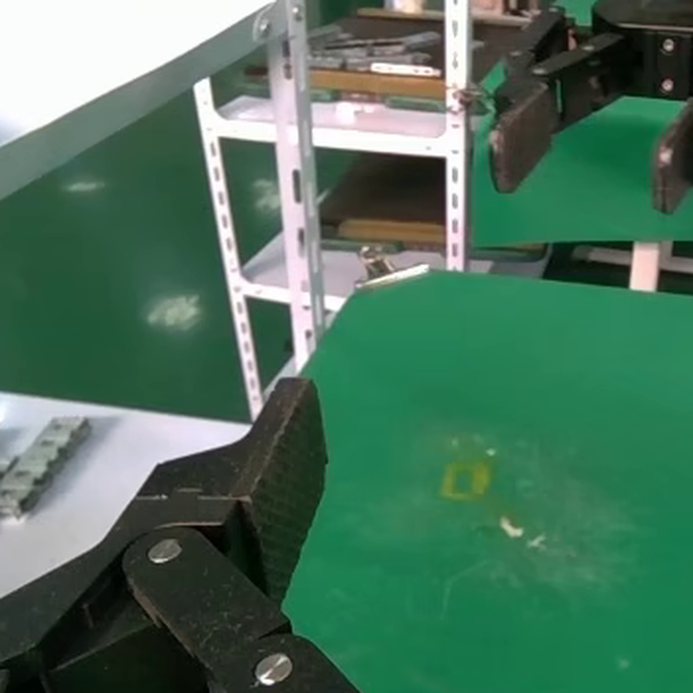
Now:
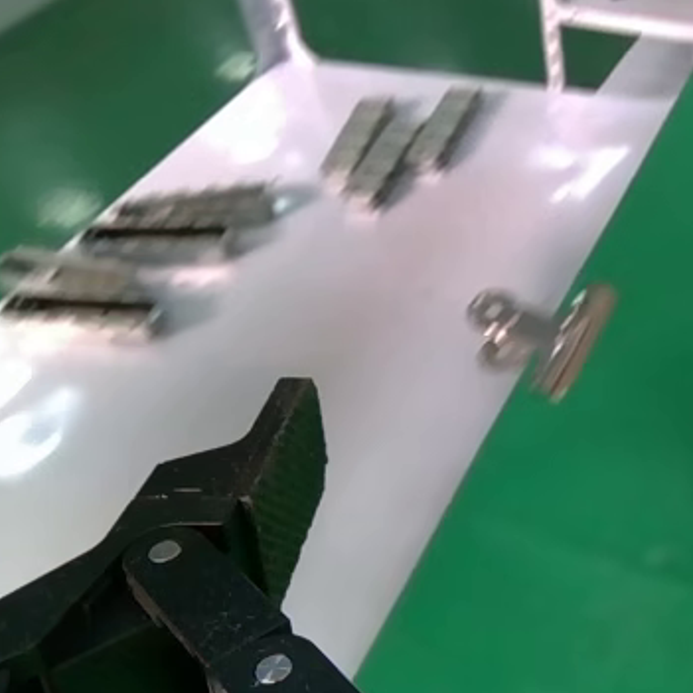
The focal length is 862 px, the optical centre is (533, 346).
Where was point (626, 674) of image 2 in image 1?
out of view
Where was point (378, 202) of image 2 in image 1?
out of view
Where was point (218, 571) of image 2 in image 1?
on the gripper
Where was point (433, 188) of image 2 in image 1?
[12, 536]
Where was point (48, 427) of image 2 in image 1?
out of view
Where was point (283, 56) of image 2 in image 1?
out of view
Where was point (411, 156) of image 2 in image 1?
out of view
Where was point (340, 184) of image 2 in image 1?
out of view
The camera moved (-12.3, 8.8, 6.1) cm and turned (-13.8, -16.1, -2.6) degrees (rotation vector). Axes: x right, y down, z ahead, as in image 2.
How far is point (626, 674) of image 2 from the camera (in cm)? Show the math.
Same point in image 1: out of view, so can't triangulate
Depth by eye ≈ 30.3 cm
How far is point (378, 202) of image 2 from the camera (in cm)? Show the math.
Same point in image 1: out of view, so can't triangulate
Depth by eye ≈ 68.7 cm
